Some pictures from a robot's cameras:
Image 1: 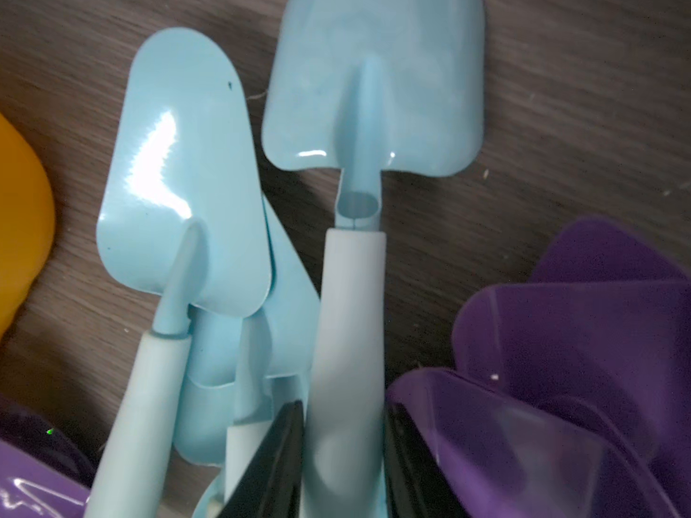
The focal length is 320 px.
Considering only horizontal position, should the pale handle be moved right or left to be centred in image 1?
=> right
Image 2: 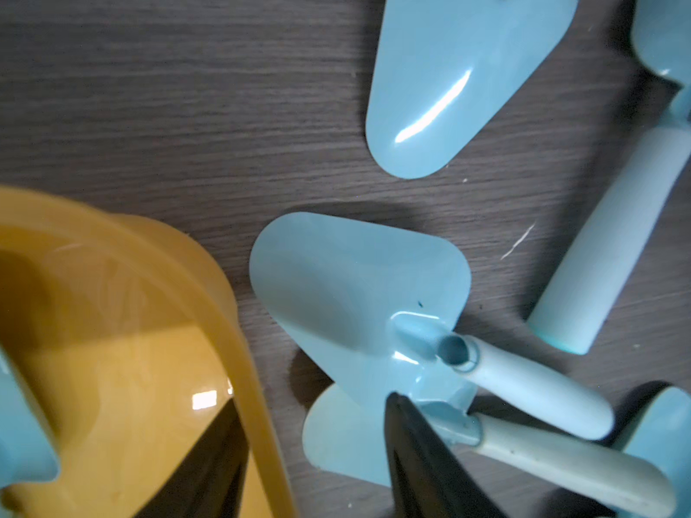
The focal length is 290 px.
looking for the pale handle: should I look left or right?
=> right
